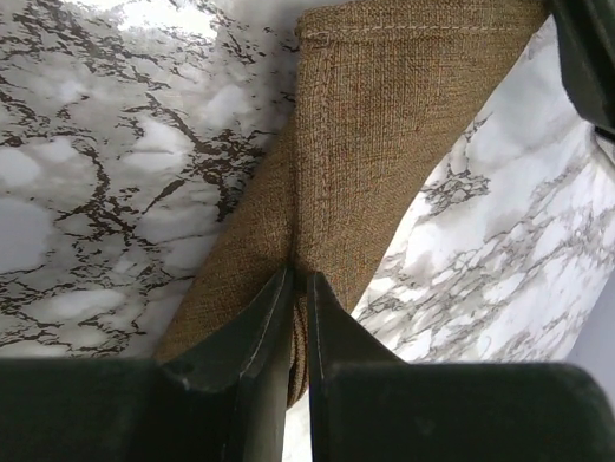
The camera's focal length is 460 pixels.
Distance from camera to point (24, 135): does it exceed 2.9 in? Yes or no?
Yes.
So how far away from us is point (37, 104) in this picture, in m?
0.107 m.
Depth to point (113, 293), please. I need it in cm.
14.3 cm.
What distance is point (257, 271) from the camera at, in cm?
14.3 cm.
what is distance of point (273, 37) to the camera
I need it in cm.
14.0 cm.
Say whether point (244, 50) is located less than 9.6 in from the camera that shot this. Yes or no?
Yes.
